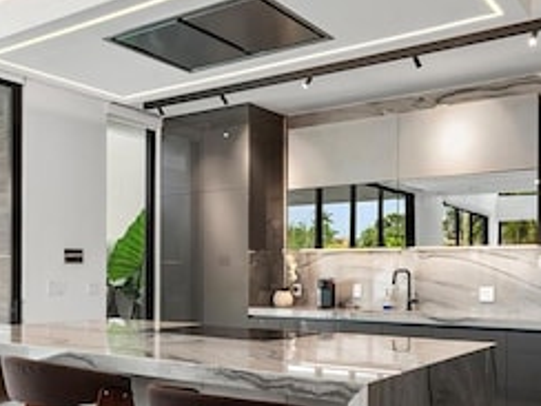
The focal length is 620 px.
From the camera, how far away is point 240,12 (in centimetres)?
269

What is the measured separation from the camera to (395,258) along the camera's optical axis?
5429mm

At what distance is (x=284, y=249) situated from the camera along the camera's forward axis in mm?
6015

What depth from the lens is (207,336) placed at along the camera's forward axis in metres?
2.92

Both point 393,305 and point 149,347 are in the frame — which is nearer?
point 149,347

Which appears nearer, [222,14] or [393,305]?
[222,14]

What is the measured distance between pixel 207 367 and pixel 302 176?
3.92 meters

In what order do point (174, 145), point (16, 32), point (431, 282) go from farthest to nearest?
1. point (174, 145)
2. point (431, 282)
3. point (16, 32)

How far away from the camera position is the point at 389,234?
536 cm

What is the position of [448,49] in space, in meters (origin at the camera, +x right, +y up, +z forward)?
(1.22, 1.01, 4.31)

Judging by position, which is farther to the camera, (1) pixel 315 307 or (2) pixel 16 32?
(1) pixel 315 307

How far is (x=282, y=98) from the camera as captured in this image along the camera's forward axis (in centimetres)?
569

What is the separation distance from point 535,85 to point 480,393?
10.1ft

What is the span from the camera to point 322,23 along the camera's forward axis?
280 centimetres

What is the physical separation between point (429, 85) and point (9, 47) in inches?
126

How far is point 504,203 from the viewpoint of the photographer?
15.6ft

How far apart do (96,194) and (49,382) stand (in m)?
3.60

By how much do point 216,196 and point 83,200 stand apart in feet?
3.87

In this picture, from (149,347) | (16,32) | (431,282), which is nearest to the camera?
(149,347)

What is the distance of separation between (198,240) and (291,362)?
13.3 ft

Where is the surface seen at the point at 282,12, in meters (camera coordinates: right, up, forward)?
(0.06, 0.77, 2.70)

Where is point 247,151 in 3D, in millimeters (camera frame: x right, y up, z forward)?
(-184, 425, 5722)

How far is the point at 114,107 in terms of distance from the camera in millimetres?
6158
